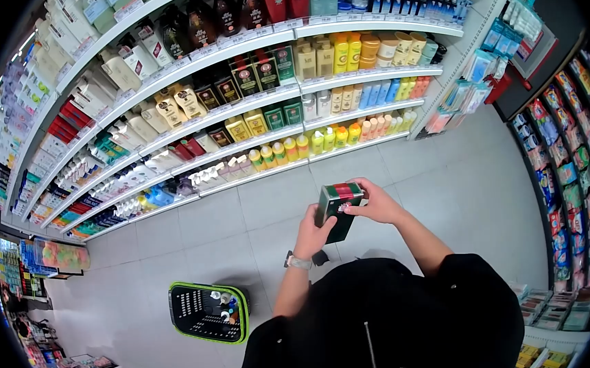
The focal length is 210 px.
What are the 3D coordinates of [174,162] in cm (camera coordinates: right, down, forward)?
(-70.1, -12.8, 107.7)

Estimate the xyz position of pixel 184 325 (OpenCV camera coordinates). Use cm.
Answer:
(-68.1, 85.7, 93.6)

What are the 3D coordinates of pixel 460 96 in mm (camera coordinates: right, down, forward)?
(1008, -548, 917)

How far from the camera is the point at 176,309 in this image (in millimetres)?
962

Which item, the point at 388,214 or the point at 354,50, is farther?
the point at 354,50

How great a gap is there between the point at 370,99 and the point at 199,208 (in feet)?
4.798

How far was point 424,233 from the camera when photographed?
15.52 inches

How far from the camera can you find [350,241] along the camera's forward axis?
1.402 meters

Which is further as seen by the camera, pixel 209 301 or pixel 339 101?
pixel 209 301

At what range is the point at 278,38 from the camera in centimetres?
59.3

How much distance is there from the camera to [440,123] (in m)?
1.236

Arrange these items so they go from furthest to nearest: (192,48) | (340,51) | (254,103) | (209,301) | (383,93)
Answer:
1. (209,301)
2. (383,93)
3. (254,103)
4. (340,51)
5. (192,48)

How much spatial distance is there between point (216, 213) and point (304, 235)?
4.004ft

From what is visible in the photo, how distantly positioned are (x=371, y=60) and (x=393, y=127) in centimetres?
68.0

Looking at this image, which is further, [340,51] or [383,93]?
[383,93]

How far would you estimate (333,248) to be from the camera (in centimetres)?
135.4

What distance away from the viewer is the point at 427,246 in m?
0.378

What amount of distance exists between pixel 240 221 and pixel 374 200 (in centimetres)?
124.2

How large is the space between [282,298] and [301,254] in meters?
0.119

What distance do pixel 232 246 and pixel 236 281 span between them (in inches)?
10.41

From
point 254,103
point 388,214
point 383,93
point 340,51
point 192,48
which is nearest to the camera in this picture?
point 388,214

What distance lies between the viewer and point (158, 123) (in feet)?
2.572

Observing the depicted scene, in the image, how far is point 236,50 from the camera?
0.603m
